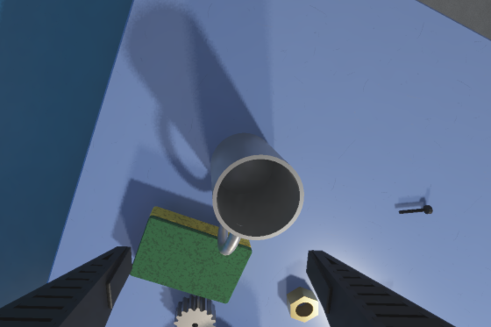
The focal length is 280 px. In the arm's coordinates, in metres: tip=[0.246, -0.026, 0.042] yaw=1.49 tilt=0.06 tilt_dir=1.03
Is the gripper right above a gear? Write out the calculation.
Gear: at (195, 318)
Spot straight below the gripper: (214, 196)
Offset right in the picture ≈ -0.019 m
Offset up in the picture ≈ -0.176 m
Picture right, in the arm's axes = (cos(yaw), sin(yaw)) = (cos(1.49), sin(1.49)) = (0.081, 0.997)
Picture up, in the arm's axes = (-sin(yaw), cos(yaw)) = (-0.997, 0.081)
Move = offset right × picture right + offset up × picture up = -0.019 × (0.081, 0.997) + (-0.176) × (-0.997, 0.081) = (0.174, -0.033) m
Goal = tip + move = (0.246, -0.026) + (0.174, -0.033) = (0.420, -0.059) m
Length of the move = √(0.174² + (-0.033)²) = 0.177 m
Lined up (within 0.02 m)? 0.177 ≥ 0.02, so no
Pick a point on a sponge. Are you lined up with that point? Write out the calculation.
Sponge: at (188, 256)
Spot straight below the gripper: (214, 196)
Offset right in the picture ≈ -0.025 m
Offset up in the picture ≈ -0.091 m
Picture right, in the arm's axes = (cos(yaw), sin(yaw)) = (cos(1.49), sin(1.49)) = (0.081, 0.997)
Picture up, in the arm's axes = (-sin(yaw), cos(yaw)) = (-0.997, 0.081)
Move = offset right × picture right + offset up × picture up = -0.025 × (0.081, 0.997) + (-0.091) × (-0.997, 0.081) = (0.089, -0.032) m
Goal = tip + move = (0.246, -0.026) + (0.089, -0.032) = (0.335, -0.058) m
Length of the move = √(0.089² + (-0.032)²) = 0.095 m
Lined up (within 0.02 m)? 0.095 ≥ 0.02, so no
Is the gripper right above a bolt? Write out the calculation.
Bolt: at (424, 209)
Spot straight below the gripper: (214, 196)
Offset right in the picture ≈ 0.230 m
Offset up in the picture ≈ -0.051 m
Picture right, in the arm's axes = (cos(yaw), sin(yaw)) = (cos(1.49), sin(1.49)) = (0.081, 0.997)
Picture up, in the arm's axes = (-sin(yaw), cos(yaw)) = (-0.997, 0.081)
Move = offset right × picture right + offset up × picture up = 0.230 × (0.081, 0.997) + (-0.051) × (-0.997, 0.081) = (0.069, 0.225) m
Goal = tip + move = (0.246, -0.026) + (0.069, 0.225) = (0.315, 0.199) m
Length of the move = √(0.069² + 0.225²) = 0.235 m
Lined up (within 0.02 m)? 0.235 ≥ 0.02, so no
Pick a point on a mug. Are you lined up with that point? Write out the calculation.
Mug: at (252, 191)
Spot straight below the gripper: (214, 196)
Offset right in the picture ≈ 0.043 m
Offset up in the picture ≈ -0.031 m
Picture right, in the arm's axes = (cos(yaw), sin(yaw)) = (cos(1.49), sin(1.49)) = (0.081, 0.997)
Picture up, in the arm's axes = (-sin(yaw), cos(yaw)) = (-0.997, 0.081)
Move = offset right × picture right + offset up × picture up = 0.043 × (0.081, 0.997) + (-0.031) × (-0.997, 0.081) = (0.034, 0.040) m
Goal = tip + move = (0.246, -0.026) + (0.034, 0.040) = (0.280, 0.014) m
Length of the move = √(0.034² + 0.040²) = 0.052 m
Lined up (within 0.02 m)? 0.052 ≥ 0.02, so no
